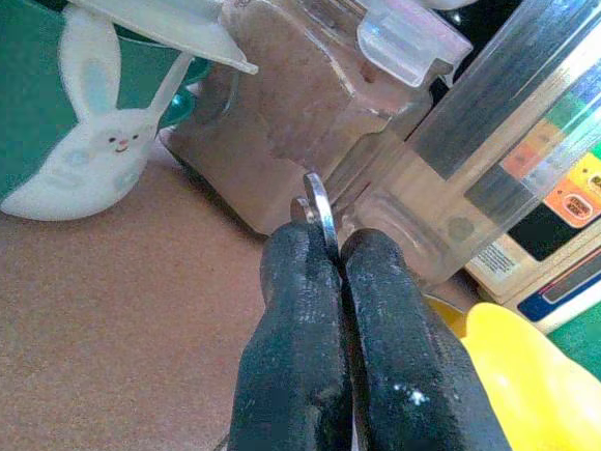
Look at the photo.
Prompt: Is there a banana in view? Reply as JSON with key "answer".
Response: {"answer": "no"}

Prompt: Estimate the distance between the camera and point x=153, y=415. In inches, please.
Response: 6.0 in.

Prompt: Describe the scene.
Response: Two dark gripper fingers reach over a brown surface, with a small shiny metal piece at their tips. Clear plastic containers and a box with an orange label are crowded behind them. A white bunny shape and something green are at the left, and a bright yellow object is at the lower right.

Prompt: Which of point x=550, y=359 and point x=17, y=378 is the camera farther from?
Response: Point x=550, y=359.

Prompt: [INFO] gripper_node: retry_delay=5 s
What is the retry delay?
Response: 5 s

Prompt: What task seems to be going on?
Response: The gripper seems to be reaching among items on a brown surface, perhaps to handle a small shiny metal piece at its fingertips.

